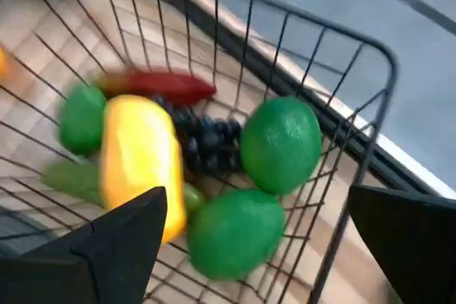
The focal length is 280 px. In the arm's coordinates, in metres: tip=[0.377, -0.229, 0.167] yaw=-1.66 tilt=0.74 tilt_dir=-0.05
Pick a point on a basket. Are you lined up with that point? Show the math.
Basket: pixel (71, 35)
Spot straight below the gripper: (253, 225)
Error right in the image ≈ -0.215 m
Error up in the image ≈ 0.229 m
Image right, in the arm's axes = (cos(yaw), sin(yaw)) = (cos(-1.66), sin(-1.66)) = (-0.089, -0.996)
Image up, in the arm's axes = (-sin(yaw), cos(yaw)) = (0.996, -0.089)
Move = error right * image right + error up * image up = -0.215 * (-0.089, -0.996) + 0.229 * (0.996, -0.089) = (0.247, 0.194) m
New position = tip + move = (0.377, -0.229) + (0.247, 0.194) = (0.624, -0.035) m
Distance to move = sqrt(0.247^2 + 0.194^2) = 0.314 m
Lined up (within 0.02 m)? 0.314 >= 0.02, so no
